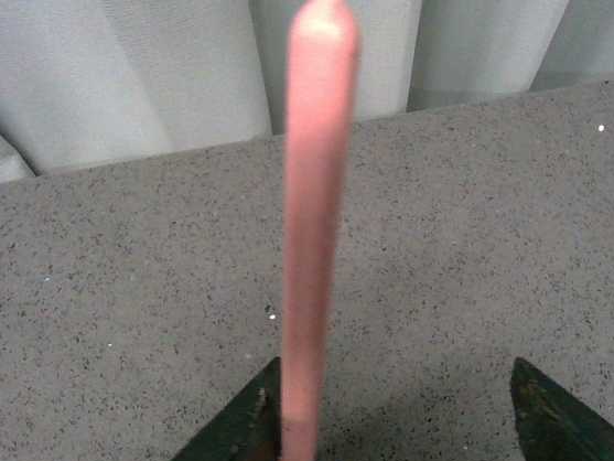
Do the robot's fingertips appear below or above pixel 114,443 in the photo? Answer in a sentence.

In the photo, the robot's fingertips are above pixel 114,443.

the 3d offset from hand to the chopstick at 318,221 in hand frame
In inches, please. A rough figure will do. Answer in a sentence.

The fingertips will meet the chopstick at 318,221 after a gripper-frame move of 0 inches left, 2 inches up and 1 inch back.

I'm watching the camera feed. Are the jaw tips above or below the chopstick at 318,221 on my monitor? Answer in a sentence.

The jaw tips appear below the chopstick at 318,221 in the picture.

